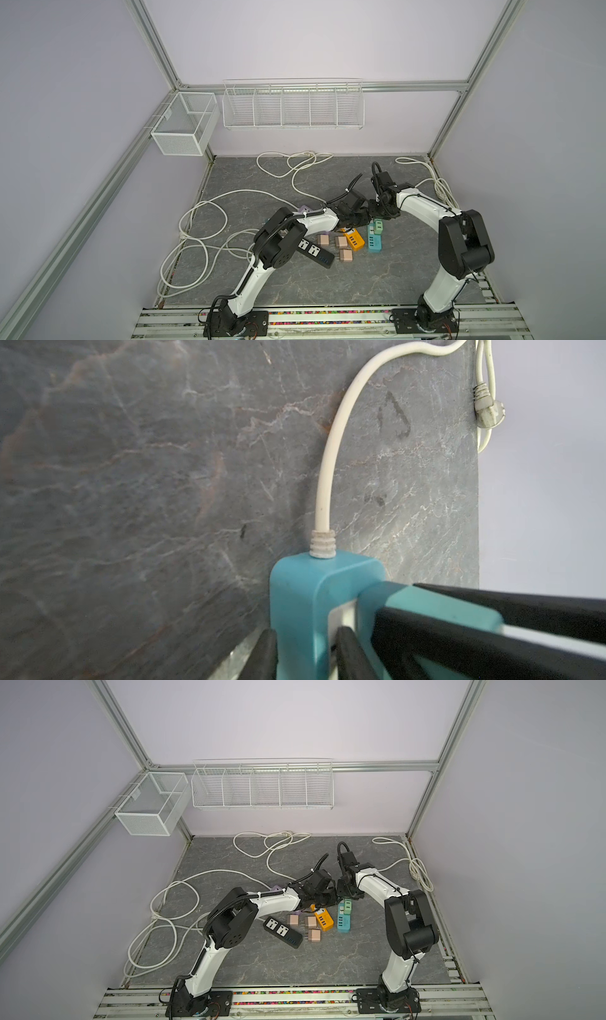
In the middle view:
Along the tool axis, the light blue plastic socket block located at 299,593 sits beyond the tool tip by 0.3 inches.
